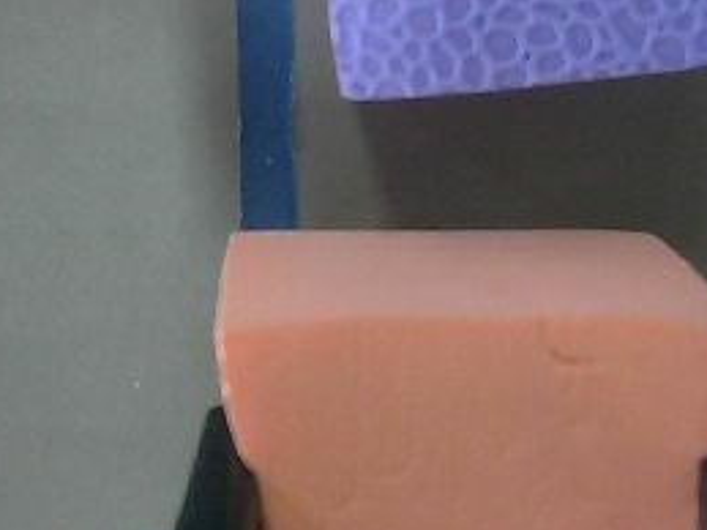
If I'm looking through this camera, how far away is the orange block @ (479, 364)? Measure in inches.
Measured from the camera, the orange block @ (479, 364) is 6 in away.
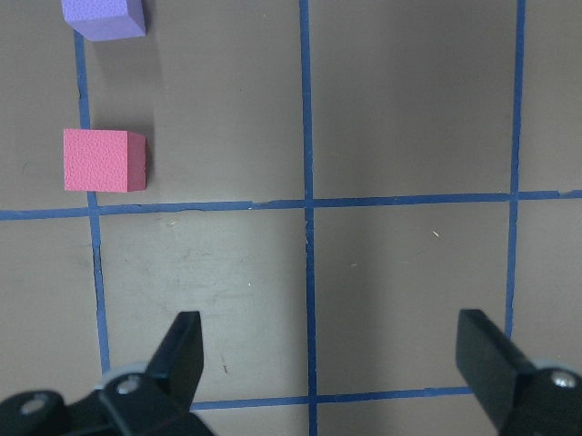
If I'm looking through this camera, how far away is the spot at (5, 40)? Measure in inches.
Measured from the camera, the spot at (5, 40) is 18 in away.
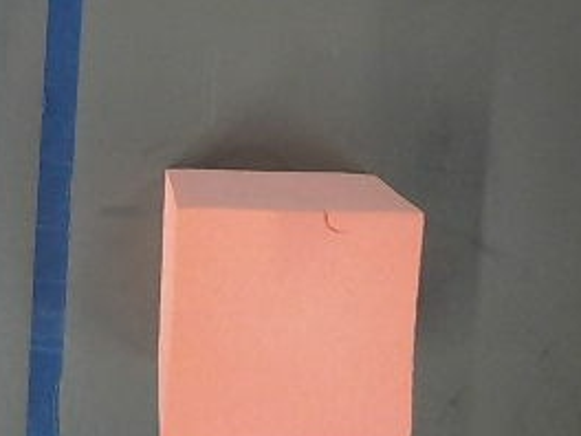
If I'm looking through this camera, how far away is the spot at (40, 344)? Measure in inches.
Measured from the camera, the spot at (40, 344) is 12 in away.
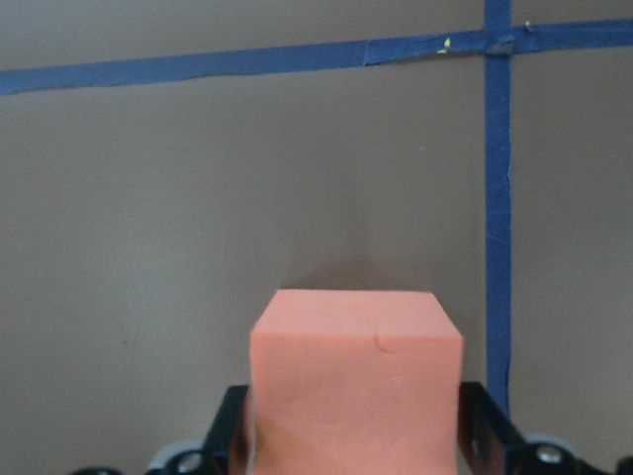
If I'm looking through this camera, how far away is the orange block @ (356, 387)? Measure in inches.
Measured from the camera, the orange block @ (356, 387) is 5 in away.
